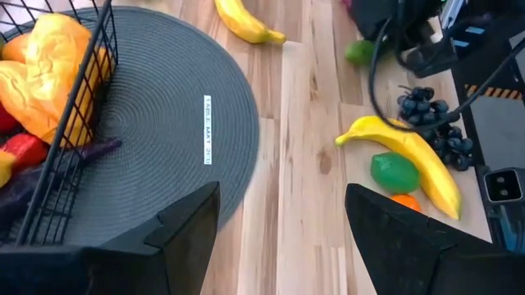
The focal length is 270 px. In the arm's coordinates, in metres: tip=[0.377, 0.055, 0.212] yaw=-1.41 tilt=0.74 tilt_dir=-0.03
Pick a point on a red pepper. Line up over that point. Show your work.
Red pepper: at (25, 146)
Going straight down, the gripper lands at: (241, 234)
Offset right in the picture ≈ -0.231 m
Offset up in the picture ≈ 0.081 m
Picture right, in the arm's axes = (cos(yaw), sin(yaw)) = (cos(-1.41), sin(-1.41)) = (0.160, -0.987)
Picture up, in the arm's axes = (-sin(yaw), cos(yaw)) = (0.987, 0.160)
Move = offset right × picture right + offset up × picture up = -0.231 × (0.160, -0.987) + 0.081 × (0.987, 0.160) = (0.043, 0.241) m
Goal = tip + move = (0.377, 0.055) + (0.043, 0.241) = (0.420, 0.296) m
Distance to move = √(0.043² + 0.241²) = 0.245 m
Already lined up (within 0.02 m)? 0.245 ≥ 0.02, so no
